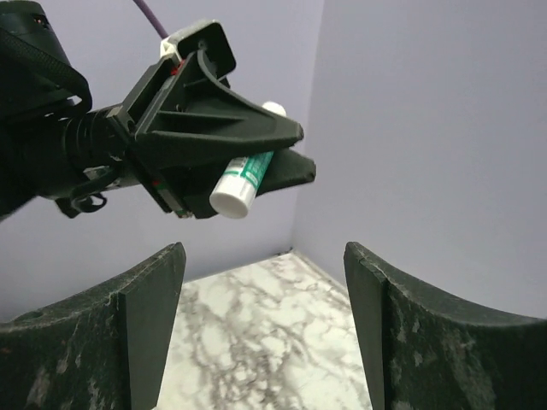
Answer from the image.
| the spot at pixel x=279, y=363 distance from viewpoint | 25.6 inches |
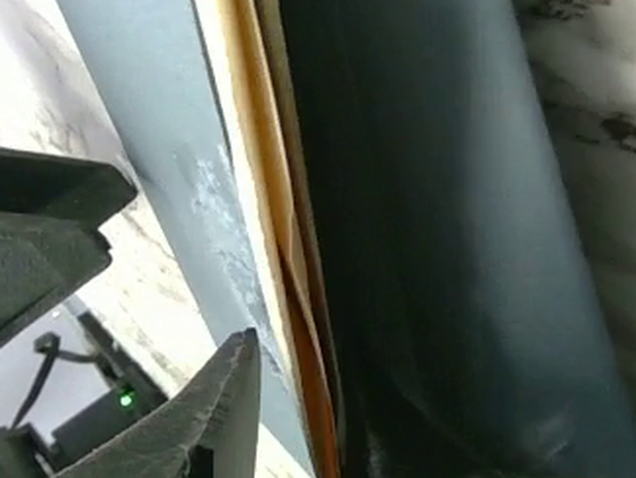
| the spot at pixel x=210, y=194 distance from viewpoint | 6.5 inches |
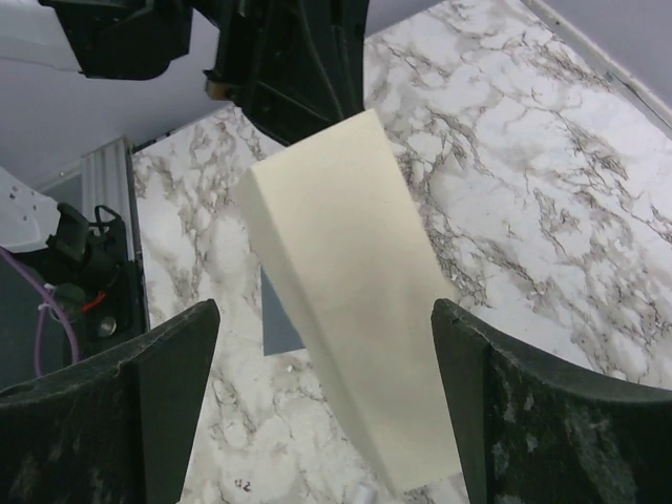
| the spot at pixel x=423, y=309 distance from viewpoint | 7.7 inches |
